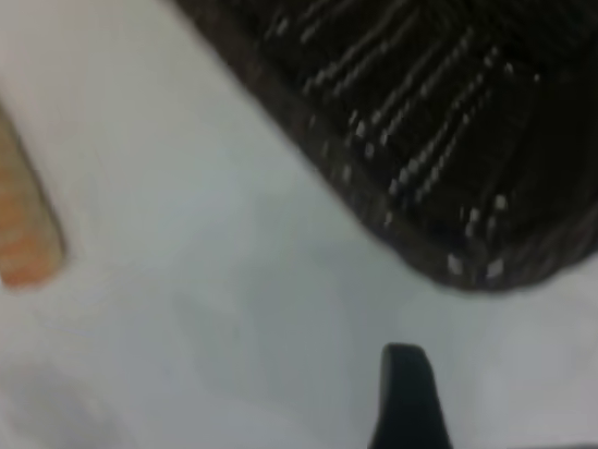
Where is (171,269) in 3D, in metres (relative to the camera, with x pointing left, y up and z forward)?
(0.082, -0.029, 0.425)

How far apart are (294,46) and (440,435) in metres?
0.154

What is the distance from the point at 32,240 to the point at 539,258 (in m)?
0.376

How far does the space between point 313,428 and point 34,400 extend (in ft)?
1.007

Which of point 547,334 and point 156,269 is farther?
point 156,269

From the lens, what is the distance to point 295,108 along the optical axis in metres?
0.210

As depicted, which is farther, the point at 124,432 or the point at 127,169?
the point at 124,432

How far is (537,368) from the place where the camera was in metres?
0.315

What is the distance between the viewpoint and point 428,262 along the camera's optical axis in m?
0.202

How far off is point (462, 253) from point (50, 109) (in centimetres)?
31.6

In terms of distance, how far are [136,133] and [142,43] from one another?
2.16 inches

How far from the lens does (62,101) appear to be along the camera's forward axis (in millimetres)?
413

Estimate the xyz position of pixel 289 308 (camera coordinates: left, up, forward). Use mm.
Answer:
(6, -49, 384)

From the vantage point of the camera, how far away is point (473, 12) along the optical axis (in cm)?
25.9

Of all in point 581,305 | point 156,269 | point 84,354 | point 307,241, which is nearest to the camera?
point 581,305

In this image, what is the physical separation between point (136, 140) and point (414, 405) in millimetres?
324

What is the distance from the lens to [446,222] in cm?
20.2

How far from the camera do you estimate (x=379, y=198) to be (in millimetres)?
206

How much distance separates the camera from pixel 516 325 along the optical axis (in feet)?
1.023

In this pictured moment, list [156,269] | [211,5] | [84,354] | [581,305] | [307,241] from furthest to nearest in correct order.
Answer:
[84,354]
[156,269]
[307,241]
[581,305]
[211,5]

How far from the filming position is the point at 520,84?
0.841 feet

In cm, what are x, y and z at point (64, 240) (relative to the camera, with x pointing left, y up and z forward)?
(16.7, -1.1, 47.2)

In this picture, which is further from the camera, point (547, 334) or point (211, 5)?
point (547, 334)
